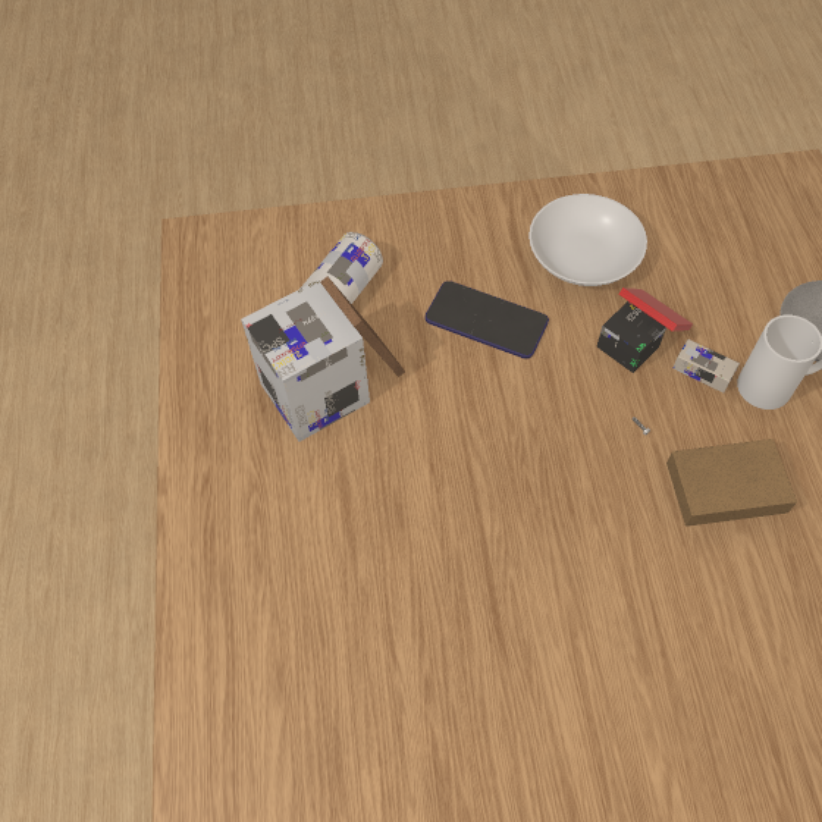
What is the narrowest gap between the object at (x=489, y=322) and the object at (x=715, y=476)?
22.1 centimeters

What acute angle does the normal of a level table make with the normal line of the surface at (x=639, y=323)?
0°

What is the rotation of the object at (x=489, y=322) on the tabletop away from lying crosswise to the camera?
25°

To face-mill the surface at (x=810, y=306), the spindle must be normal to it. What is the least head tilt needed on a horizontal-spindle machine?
58°

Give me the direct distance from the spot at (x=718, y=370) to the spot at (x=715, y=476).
15.3 centimeters

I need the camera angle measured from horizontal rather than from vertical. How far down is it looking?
60°

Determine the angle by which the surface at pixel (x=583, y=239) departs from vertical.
90°

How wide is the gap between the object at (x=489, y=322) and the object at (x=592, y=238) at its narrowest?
5.2 centimeters

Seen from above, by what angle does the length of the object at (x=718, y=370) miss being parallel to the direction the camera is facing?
55°

